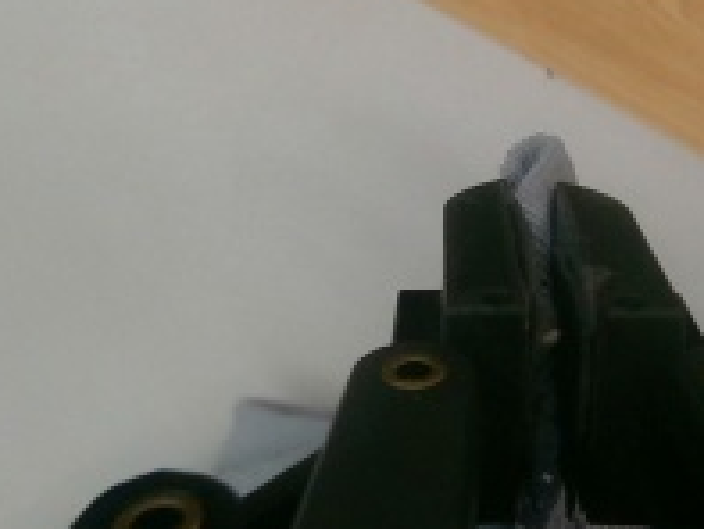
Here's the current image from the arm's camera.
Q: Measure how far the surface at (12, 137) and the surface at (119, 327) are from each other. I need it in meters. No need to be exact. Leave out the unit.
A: 0.08
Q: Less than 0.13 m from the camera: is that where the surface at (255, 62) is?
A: no
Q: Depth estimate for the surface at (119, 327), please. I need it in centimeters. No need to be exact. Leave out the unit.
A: 22
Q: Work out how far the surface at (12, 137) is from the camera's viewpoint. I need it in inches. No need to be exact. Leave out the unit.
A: 10
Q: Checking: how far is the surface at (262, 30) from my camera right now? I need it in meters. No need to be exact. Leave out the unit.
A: 0.28
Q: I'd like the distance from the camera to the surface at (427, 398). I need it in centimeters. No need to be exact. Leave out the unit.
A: 7
